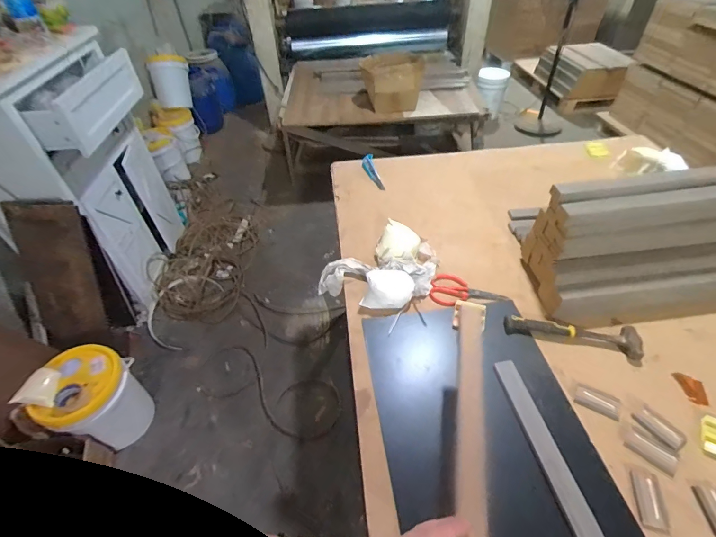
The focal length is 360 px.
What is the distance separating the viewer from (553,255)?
2.771 ft

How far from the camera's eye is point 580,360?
774 millimetres

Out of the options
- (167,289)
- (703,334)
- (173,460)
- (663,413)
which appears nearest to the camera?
(663,413)

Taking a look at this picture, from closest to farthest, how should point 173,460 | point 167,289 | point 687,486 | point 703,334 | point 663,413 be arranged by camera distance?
point 687,486, point 663,413, point 703,334, point 173,460, point 167,289

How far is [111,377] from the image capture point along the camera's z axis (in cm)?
129.1

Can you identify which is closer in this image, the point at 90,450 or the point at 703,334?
the point at 703,334

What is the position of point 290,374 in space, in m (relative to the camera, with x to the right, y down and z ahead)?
(-0.326, 0.510, 1.735)

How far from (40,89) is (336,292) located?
1141 mm

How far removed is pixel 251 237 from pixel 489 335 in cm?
209.2

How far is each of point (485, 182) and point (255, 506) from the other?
1.431 meters

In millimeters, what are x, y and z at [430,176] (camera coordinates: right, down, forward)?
(259, -328, 1287)

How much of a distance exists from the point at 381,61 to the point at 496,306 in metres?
1.703

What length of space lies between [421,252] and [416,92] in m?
1.492

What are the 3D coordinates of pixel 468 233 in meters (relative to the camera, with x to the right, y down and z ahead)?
(0.321, -0.102, 1.055)

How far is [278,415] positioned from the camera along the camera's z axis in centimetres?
161.9

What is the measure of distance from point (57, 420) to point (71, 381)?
0.133m

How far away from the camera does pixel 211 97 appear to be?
95.21 inches

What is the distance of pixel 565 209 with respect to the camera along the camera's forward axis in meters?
0.772

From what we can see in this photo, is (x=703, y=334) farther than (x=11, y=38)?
No

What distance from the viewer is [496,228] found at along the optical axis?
107.3 centimetres

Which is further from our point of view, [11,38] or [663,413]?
[11,38]

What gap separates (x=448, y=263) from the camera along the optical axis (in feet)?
3.202

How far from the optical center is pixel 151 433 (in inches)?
60.19
